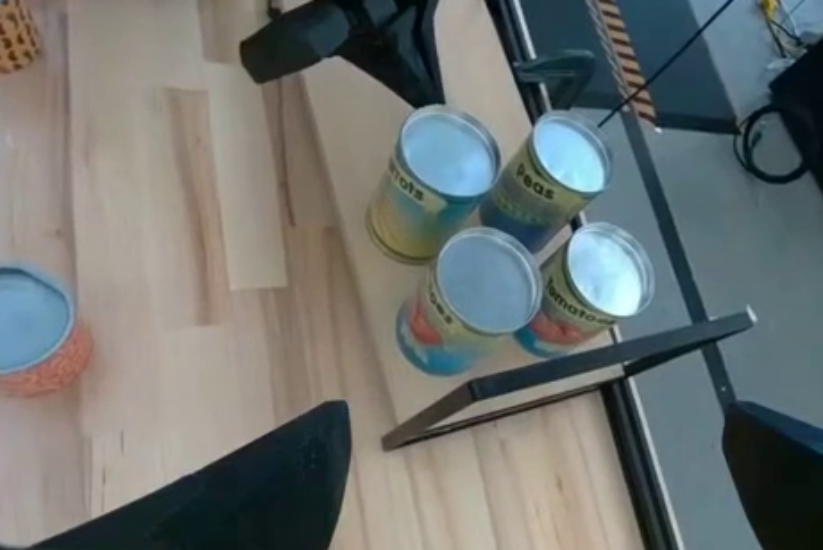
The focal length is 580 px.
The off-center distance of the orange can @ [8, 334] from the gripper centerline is 28 cm left.
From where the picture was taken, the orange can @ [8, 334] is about 32 cm away.
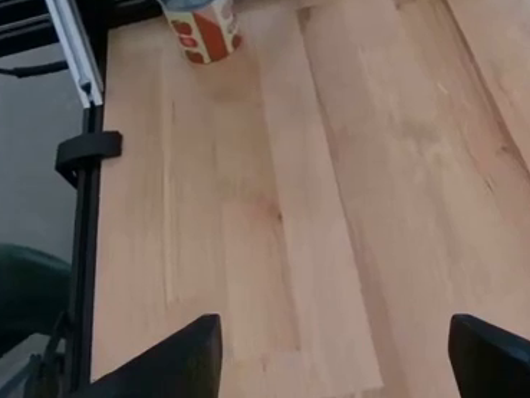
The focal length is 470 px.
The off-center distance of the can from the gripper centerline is 11 cm left.
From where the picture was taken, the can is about 41 cm away.
